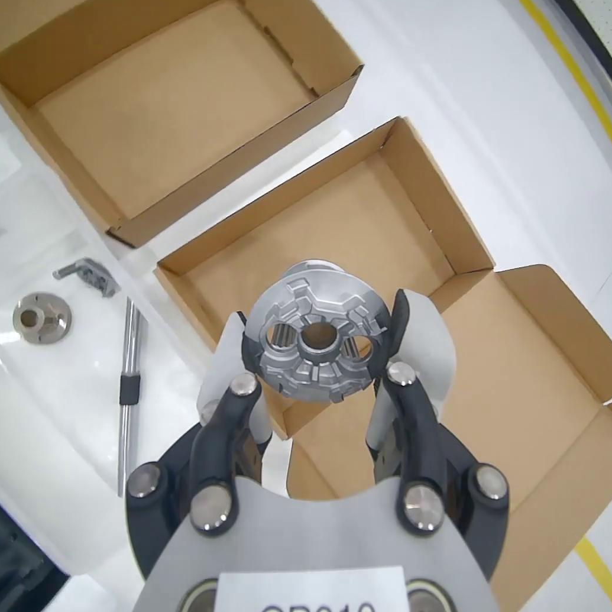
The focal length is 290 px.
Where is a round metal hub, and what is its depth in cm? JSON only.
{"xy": [315, 319], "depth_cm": 10.7}
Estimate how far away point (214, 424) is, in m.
0.075
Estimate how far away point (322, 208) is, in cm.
36.1
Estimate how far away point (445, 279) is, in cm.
39.6
